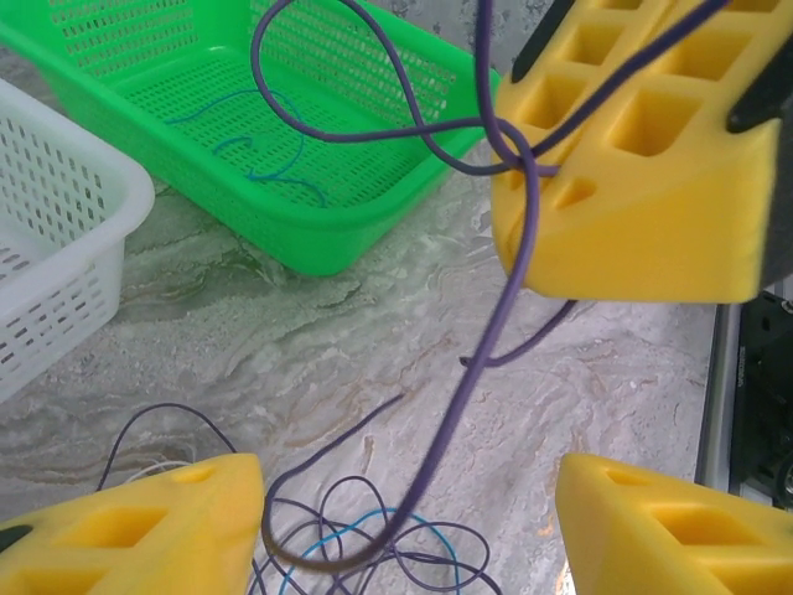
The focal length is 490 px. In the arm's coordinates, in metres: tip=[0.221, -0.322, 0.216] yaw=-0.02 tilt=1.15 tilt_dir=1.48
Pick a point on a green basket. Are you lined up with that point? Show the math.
Green basket: at (324, 248)
Where the gripper would land if it went straight down: below the picture
Error right in the picture ≈ -0.034 m
Error up in the picture ≈ 0.198 m
Picture right, in the arm's axes = (cos(yaw), sin(yaw)) = (cos(-0.02), sin(-0.02)) = (1.000, -0.020)
Picture up, in the arm's axes = (-sin(yaw), cos(yaw)) = (0.020, 1.000)
Move = error right · picture right + error up · picture up = -0.034 · (1.000, -0.020) + 0.198 · (0.020, 1.000) = (-0.030, 0.199) m
Target = tip + move = (0.221, -0.322) + (-0.030, 0.199) = (0.191, -0.123) m
Distance to move = √((-0.030)² + 0.199²) = 0.201 m
Lined up (within 0.02 m)? 0.201 ≥ 0.02, so no
